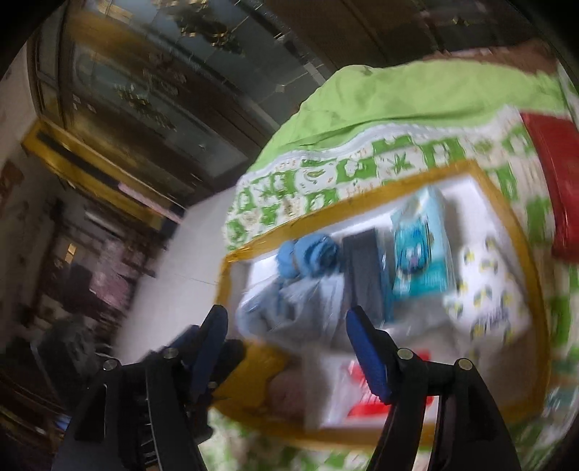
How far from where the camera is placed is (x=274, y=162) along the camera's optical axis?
29.4cm

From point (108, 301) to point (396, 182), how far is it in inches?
149.94

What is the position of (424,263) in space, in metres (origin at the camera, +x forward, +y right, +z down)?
(0.121, 0.087, 0.009)

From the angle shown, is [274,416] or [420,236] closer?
[420,236]

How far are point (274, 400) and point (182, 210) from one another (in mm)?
2688

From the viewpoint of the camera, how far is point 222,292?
26.5 cm

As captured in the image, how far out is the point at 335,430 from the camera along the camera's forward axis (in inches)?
4.41

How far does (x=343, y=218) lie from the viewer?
8.11 inches

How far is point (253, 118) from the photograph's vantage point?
1039 millimetres

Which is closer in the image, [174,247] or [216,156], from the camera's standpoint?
[216,156]

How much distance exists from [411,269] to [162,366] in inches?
5.96

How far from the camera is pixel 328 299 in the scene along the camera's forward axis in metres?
0.198

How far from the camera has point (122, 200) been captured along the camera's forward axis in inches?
77.93

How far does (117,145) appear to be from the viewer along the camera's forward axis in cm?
148.9

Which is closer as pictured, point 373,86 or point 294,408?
point 294,408

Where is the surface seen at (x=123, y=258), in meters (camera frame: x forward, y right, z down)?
(2.295, -2.075, 0.107)

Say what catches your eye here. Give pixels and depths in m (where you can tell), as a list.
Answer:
- red box (557, 163)
- blue rolled cloth (308, 254): 0.189 m
- dark grey block (366, 268): 0.164 m
- teal packet (416, 254): 0.131 m

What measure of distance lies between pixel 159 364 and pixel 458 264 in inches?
6.65
